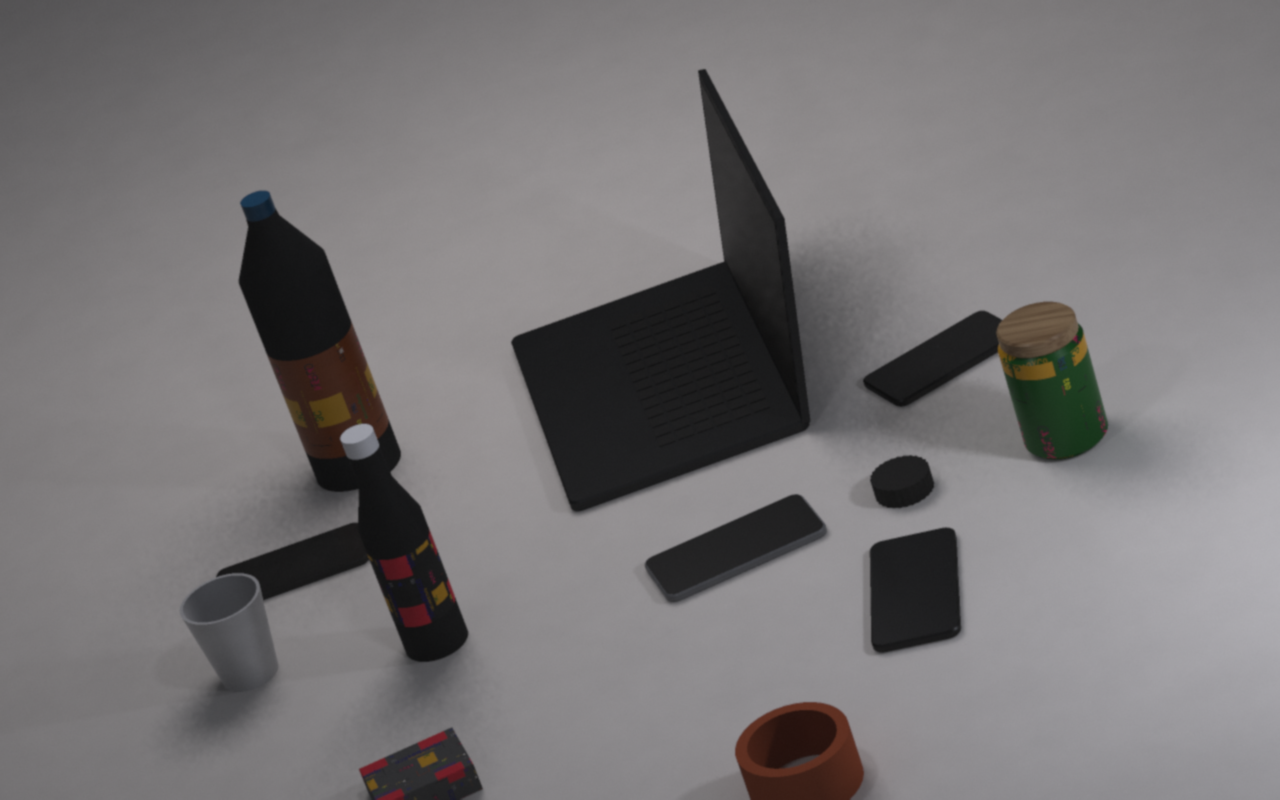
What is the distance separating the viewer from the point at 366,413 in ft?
12.50

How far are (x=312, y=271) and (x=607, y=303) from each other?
14.78 inches

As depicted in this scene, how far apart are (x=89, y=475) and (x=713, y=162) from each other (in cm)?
71.6

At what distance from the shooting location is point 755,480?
3.64 metres

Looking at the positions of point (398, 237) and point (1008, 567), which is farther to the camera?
point (398, 237)

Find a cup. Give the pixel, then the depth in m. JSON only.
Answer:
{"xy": [232, 630], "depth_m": 3.544}

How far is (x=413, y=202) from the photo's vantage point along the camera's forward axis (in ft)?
14.18

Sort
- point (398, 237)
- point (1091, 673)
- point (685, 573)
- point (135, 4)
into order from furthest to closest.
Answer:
point (135, 4) → point (398, 237) → point (685, 573) → point (1091, 673)

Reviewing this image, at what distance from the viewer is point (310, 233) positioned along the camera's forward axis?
4.33 metres

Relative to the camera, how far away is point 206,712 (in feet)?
11.74

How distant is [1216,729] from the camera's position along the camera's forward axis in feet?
10.28

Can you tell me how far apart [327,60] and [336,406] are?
1.01 metres

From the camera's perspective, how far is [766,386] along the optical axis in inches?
147.81

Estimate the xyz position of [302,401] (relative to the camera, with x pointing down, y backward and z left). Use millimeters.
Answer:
(1, -3789, 325)

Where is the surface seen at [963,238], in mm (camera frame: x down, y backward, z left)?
(-161, -3909, -322)

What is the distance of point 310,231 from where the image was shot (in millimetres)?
4335

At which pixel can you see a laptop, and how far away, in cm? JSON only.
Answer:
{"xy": [678, 352], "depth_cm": 385.5}

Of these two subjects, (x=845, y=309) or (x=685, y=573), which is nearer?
(x=685, y=573)

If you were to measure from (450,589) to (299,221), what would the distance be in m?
0.93
